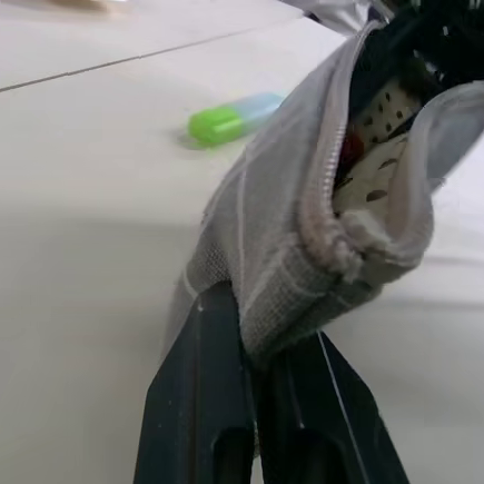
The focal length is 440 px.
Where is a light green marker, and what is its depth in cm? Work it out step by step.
Position in the image: (233, 117)
Edge pixels: (231, 102), (240, 137)
Span in pixels = sqrt((240 - 231)^2 + (137 - 102)^2) = 36 px
True span ≈ 2.6 cm
Distance = focal length * true span / span in pixels = 440 * 2.6 / 36 = 31.8 cm
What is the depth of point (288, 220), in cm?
6.4
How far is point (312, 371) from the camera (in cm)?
6.4
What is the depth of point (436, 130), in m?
0.094
